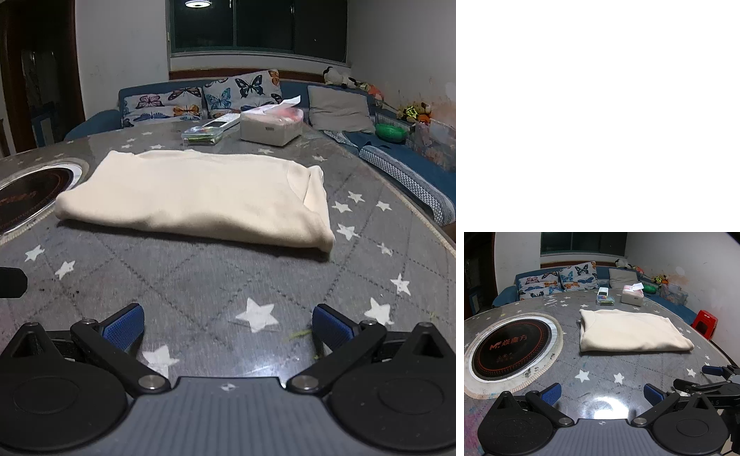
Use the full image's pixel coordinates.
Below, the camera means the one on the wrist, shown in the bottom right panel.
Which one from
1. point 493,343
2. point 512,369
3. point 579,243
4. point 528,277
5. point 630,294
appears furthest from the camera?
point 579,243

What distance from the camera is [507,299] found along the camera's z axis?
1009 mm

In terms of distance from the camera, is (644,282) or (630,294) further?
(644,282)

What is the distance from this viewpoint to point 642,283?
2.216 metres

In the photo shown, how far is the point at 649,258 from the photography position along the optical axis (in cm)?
206.0

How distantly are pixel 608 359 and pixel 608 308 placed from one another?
252 millimetres

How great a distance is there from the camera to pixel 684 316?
1402 millimetres

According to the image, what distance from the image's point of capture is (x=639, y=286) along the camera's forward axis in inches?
19.54

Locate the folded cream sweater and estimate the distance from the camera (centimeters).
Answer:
[629, 331], 27.8 centimeters

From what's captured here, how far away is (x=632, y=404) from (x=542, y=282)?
77.16 inches

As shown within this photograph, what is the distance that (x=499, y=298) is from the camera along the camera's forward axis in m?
0.962

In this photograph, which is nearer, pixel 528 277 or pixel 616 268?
pixel 528 277

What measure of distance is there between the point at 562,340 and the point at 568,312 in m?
0.151

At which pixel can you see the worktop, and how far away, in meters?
(595, 368), 0.224 meters

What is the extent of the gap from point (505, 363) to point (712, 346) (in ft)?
1.999

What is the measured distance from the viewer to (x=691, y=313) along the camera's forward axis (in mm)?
1599

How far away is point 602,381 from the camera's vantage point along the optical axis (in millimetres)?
205

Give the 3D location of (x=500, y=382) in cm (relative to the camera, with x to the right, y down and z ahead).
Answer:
(-18.7, 5.5, 17.4)

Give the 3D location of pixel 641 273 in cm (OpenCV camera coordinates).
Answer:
(81.7, -171.8, 229.8)
